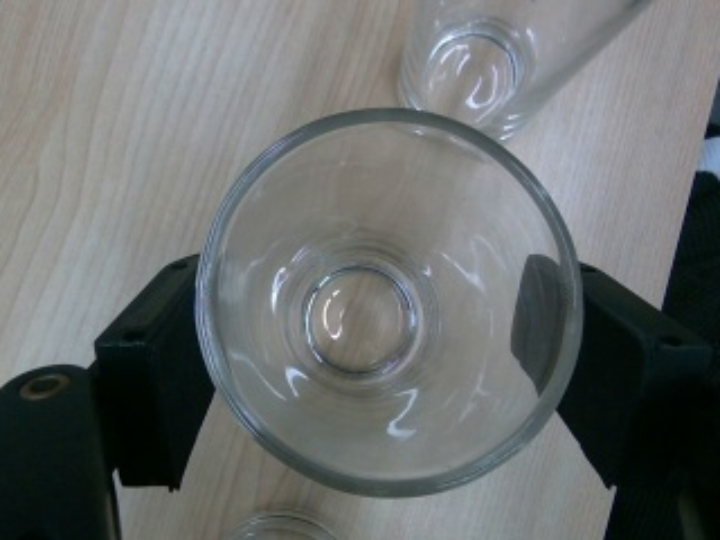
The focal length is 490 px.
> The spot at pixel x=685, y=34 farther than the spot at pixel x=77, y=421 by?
Approximately 15.2 centimeters.
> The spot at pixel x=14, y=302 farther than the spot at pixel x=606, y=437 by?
Approximately 10.5 centimeters.
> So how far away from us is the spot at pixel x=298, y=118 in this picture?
Approximately 20.0 centimeters.
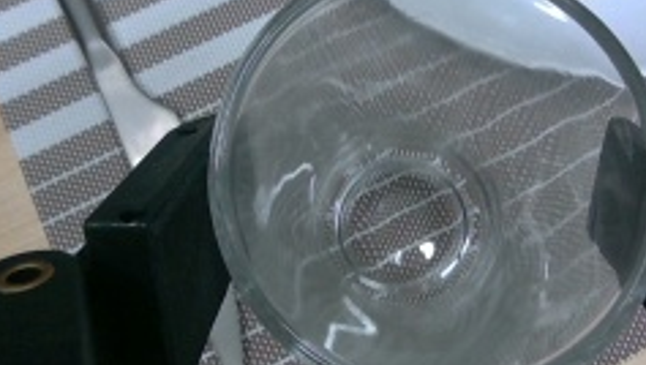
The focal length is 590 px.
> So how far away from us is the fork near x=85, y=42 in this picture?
Approximately 21.7 centimeters.
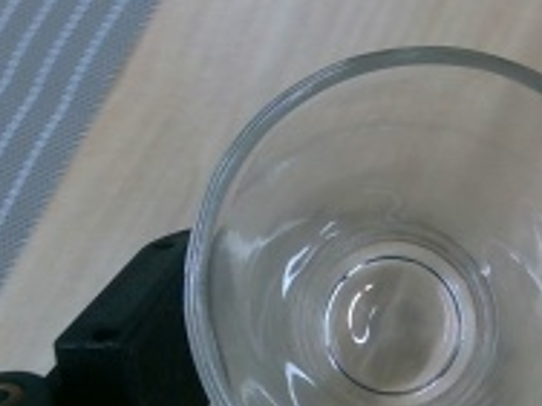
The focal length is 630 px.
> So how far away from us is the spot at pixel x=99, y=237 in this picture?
Approximately 23.4 centimeters.
